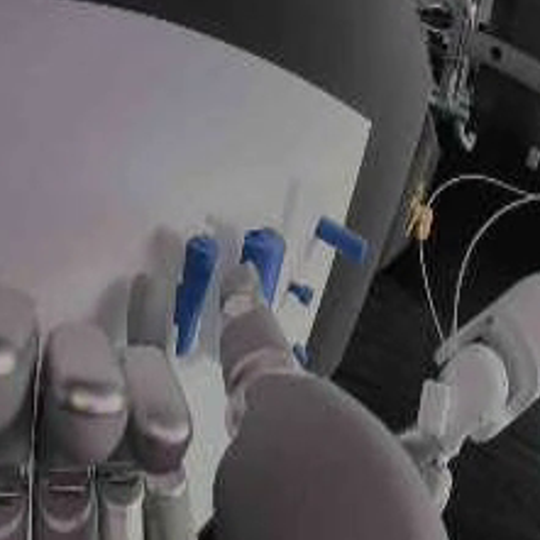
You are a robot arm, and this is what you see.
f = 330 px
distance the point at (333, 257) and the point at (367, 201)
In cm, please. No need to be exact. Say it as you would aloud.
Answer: eleven centimetres
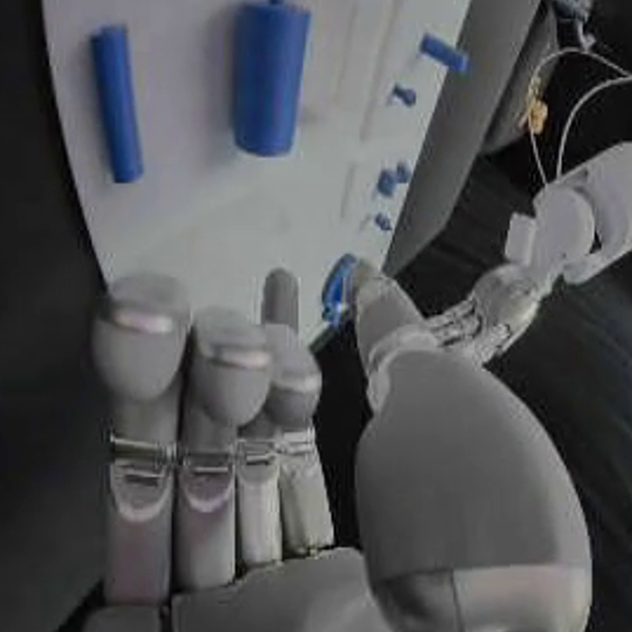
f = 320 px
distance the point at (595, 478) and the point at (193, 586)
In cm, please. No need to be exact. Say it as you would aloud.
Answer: one hundred fifty-one centimetres
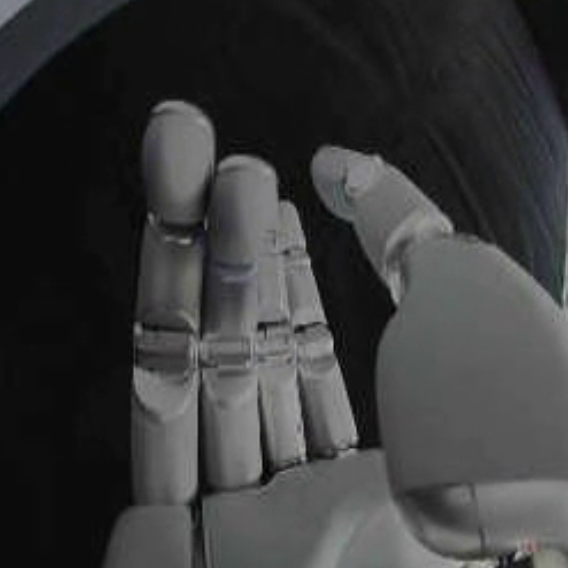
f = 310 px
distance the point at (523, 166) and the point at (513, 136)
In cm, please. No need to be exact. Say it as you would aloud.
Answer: fifteen centimetres
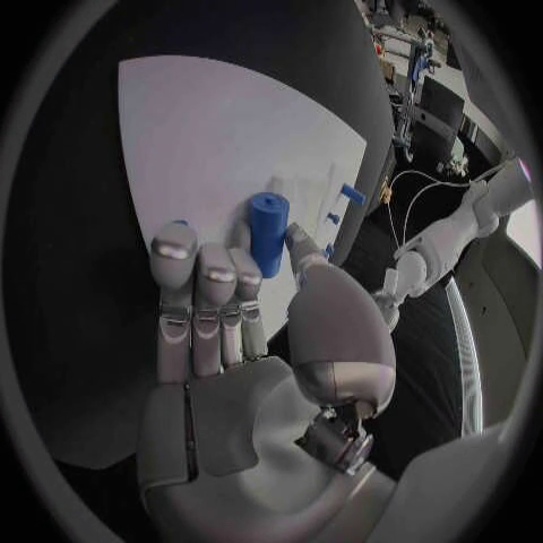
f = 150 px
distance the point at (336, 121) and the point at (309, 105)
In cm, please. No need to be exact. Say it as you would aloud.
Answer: six centimetres
